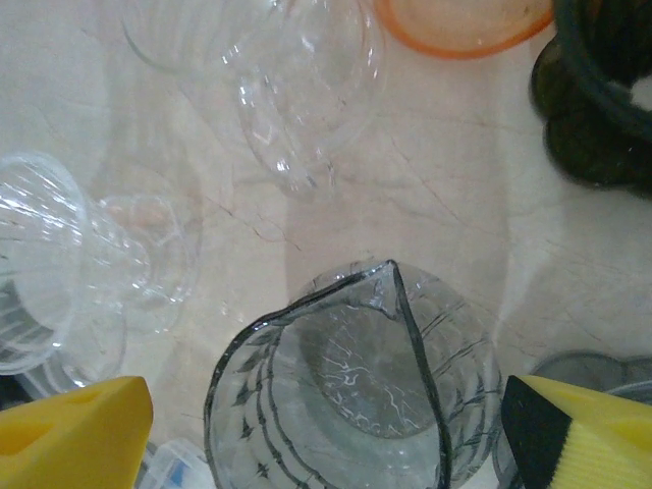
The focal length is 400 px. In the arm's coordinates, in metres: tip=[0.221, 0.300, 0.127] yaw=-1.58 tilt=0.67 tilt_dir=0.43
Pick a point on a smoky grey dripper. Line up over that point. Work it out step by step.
Smoky grey dripper: at (351, 376)
Going straight down, the gripper lands at: (399, 347)
Error right in the picture ≈ -0.024 m
Error up in the picture ≈ -0.014 m
Picture right, in the arm's axes = (cos(yaw), sin(yaw)) = (cos(-1.58), sin(-1.58)) = (-0.009, -1.000)
Picture up, in the arm's axes = (-sin(yaw), cos(yaw)) = (1.000, -0.009)
Move = error right × picture right + error up × picture up = -0.024 × (-0.009, -1.000) + (-0.014) × (1.000, -0.009) = (-0.014, 0.024) m
Goal = tip + move = (0.221, 0.300) + (-0.014, 0.024) = (0.207, 0.324) m
Distance to move = √((-0.014)² + 0.024²) = 0.028 m
Lined up to begin with (within 0.02 m)? 0.028 ≥ 0.02, so no
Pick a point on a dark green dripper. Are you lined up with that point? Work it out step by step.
Dark green dripper: at (602, 102)
Going straight down, the gripper lands at: (399, 347)
Error right in the picture ≈ 0.070 m
Error up in the picture ≈ 0.076 m
Picture right, in the arm's axes = (cos(yaw), sin(yaw)) = (cos(-1.58), sin(-1.58)) = (-0.009, -1.000)
Picture up, in the arm's axes = (-sin(yaw), cos(yaw)) = (1.000, -0.009)
Move = error right × picture right + error up × picture up = 0.070 × (-0.009, -1.000) + 0.076 × (1.000, -0.009) = (0.075, -0.071) m
Goal = tip + move = (0.221, 0.300) + (0.075, -0.071) = (0.296, 0.229) m
Distance to move = √(0.075² + (-0.071)²) = 0.103 m
Lined up (within 0.02 m)? 0.103 ≥ 0.02, so no
